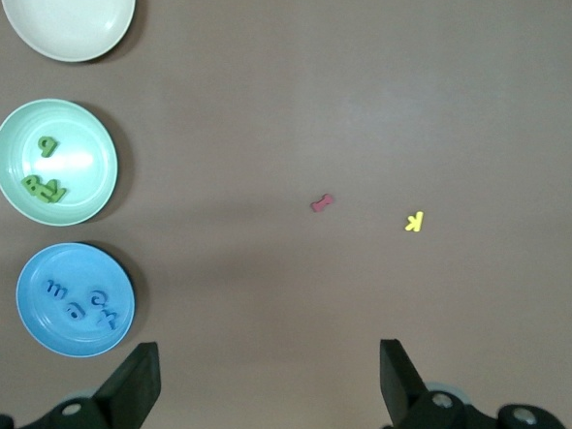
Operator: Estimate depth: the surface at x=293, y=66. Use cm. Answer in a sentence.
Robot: The depth is 57 cm.
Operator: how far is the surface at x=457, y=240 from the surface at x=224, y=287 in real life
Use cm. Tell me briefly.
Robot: Around 39 cm.
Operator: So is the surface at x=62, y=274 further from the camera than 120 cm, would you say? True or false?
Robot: False
